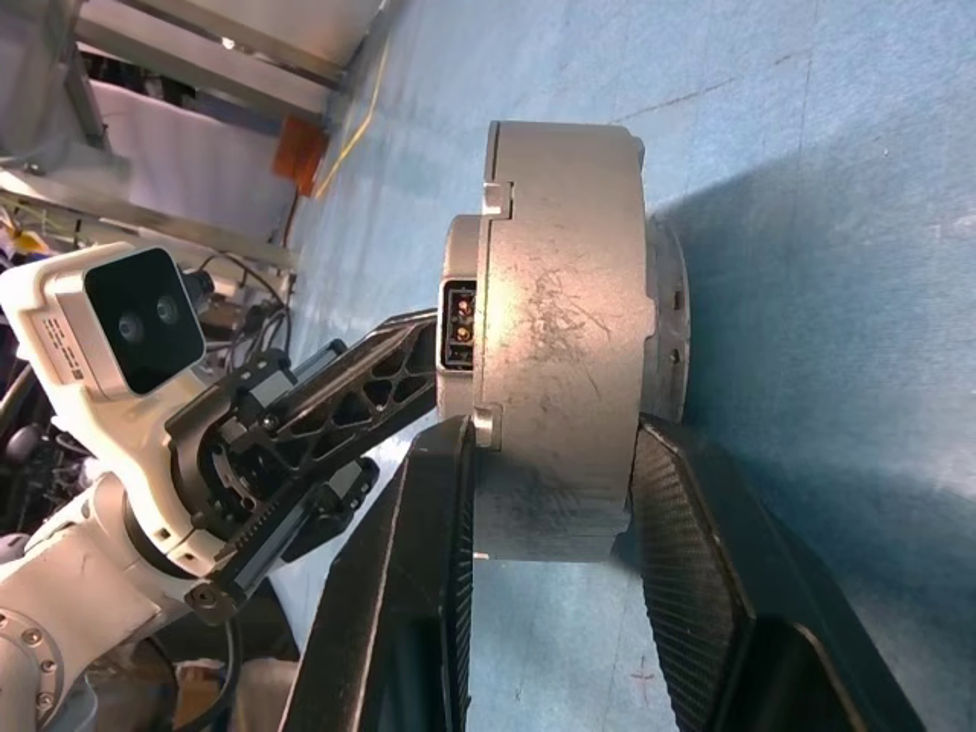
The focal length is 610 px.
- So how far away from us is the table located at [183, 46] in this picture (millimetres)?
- 889 mm.
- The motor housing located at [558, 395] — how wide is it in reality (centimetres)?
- 4.4 cm.
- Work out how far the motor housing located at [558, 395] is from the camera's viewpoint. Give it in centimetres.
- 9.1 cm.
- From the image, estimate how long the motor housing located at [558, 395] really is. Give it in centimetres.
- 7.8 cm.
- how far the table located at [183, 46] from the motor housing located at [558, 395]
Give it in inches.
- 41.0 in.
